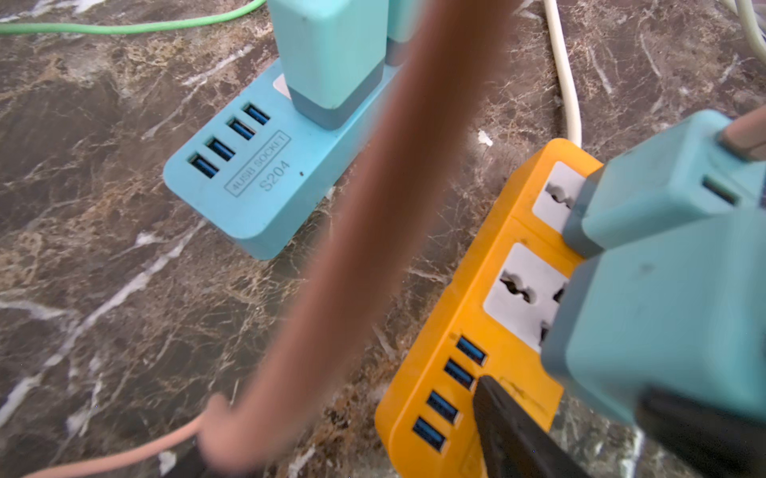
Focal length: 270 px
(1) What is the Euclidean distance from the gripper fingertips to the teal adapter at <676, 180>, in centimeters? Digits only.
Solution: 11.4
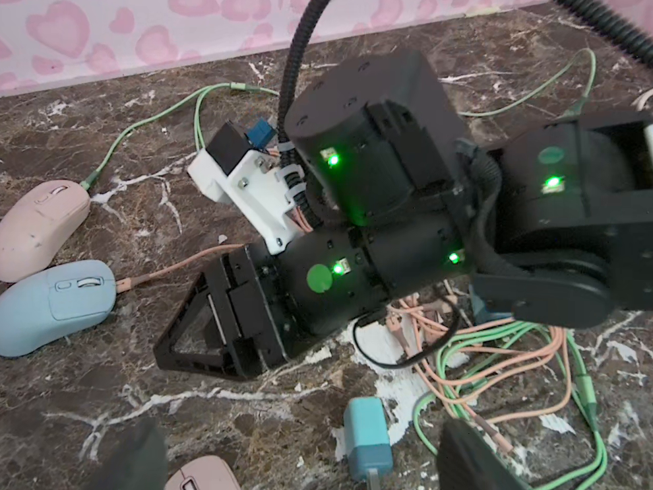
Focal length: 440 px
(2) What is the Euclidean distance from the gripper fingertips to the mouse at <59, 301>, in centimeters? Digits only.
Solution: 35.6
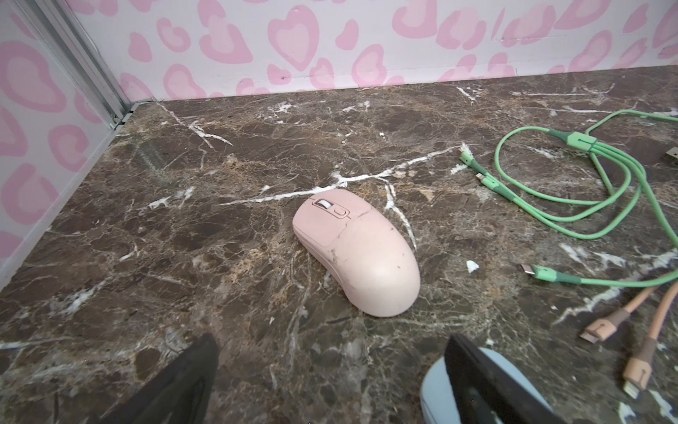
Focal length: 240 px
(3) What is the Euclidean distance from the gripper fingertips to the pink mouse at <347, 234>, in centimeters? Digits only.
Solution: 7.9
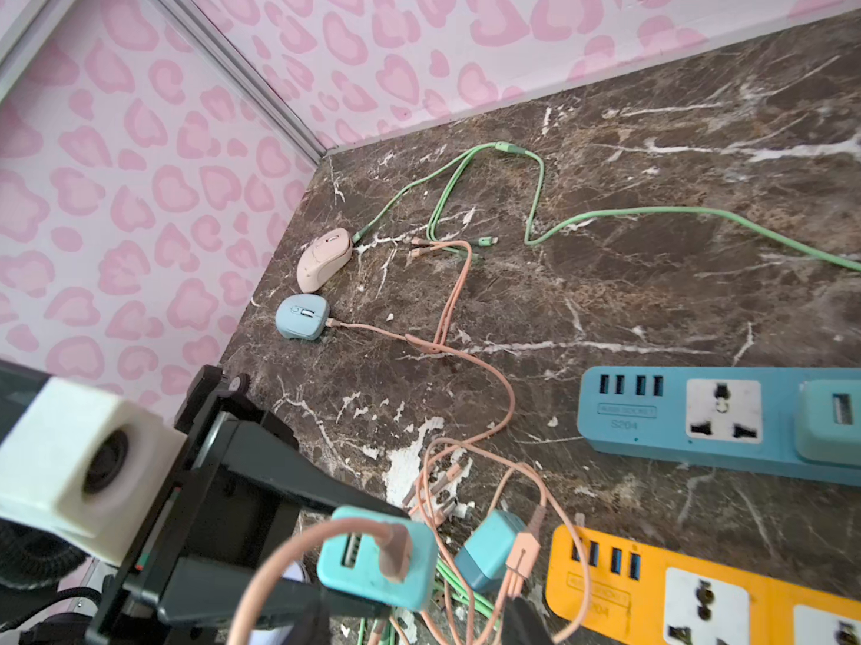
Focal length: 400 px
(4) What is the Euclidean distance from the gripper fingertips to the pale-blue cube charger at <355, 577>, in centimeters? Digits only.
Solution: 5.1
